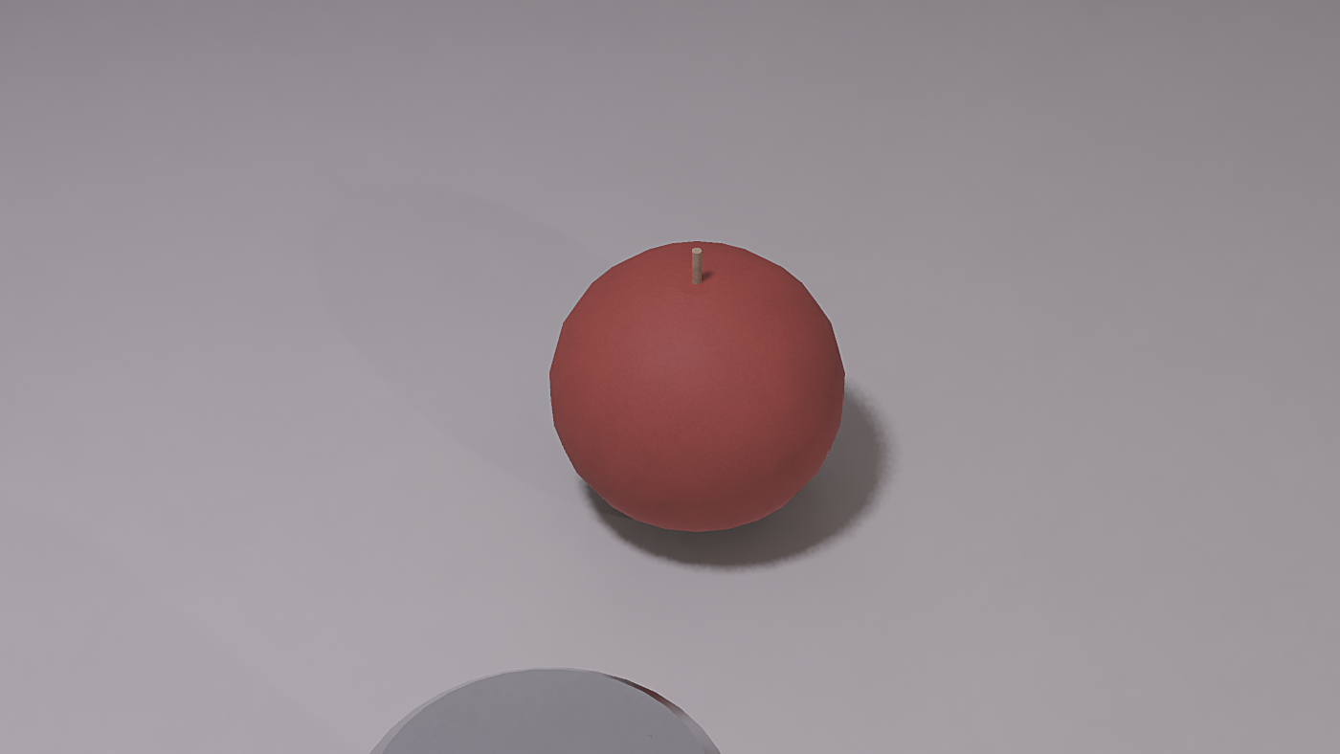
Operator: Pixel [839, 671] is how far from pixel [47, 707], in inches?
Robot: Approx. 8.0 inches.
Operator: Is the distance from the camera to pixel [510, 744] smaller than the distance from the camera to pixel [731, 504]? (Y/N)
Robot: Y.
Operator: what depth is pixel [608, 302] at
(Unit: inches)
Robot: Approx. 24.3 inches.
